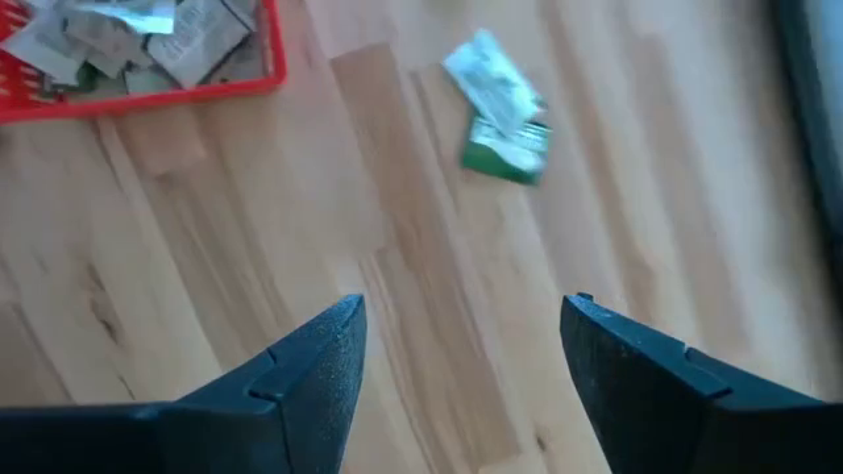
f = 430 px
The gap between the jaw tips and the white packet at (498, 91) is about 196mm.
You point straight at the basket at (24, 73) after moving 221mm left and 59mm up.
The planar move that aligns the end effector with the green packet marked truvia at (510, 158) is 42mm right and 8mm up.
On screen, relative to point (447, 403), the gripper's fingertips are higher.
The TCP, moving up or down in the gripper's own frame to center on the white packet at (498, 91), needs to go 48mm up.
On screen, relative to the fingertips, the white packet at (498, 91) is higher.
